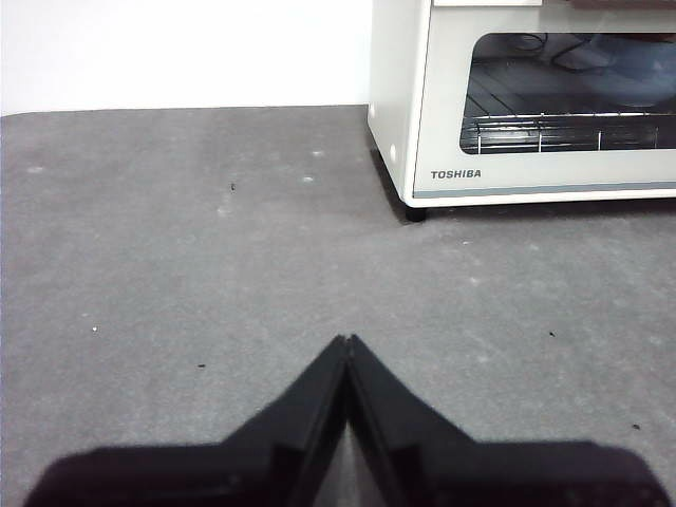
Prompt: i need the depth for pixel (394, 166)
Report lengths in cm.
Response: 42

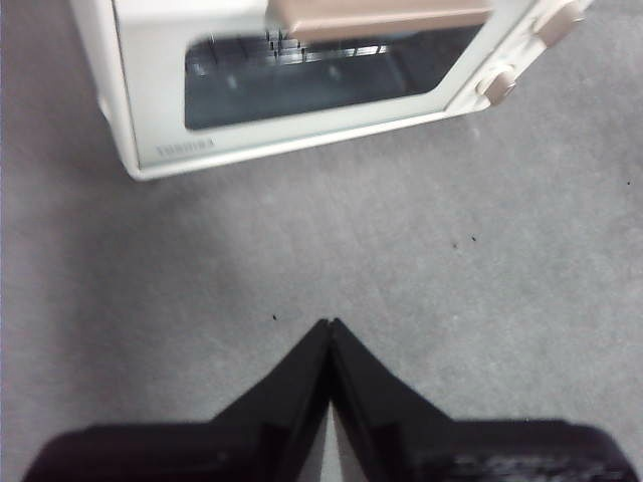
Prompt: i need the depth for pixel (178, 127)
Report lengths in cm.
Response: 32

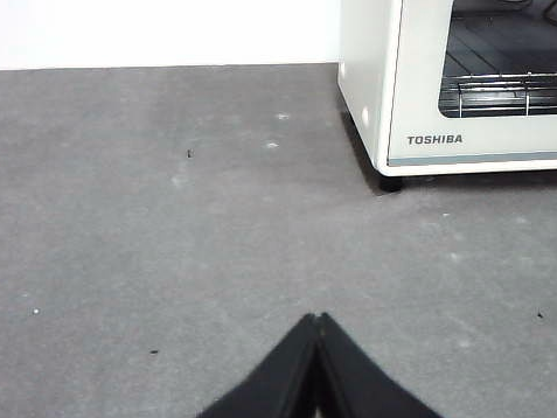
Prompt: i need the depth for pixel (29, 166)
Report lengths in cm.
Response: 47

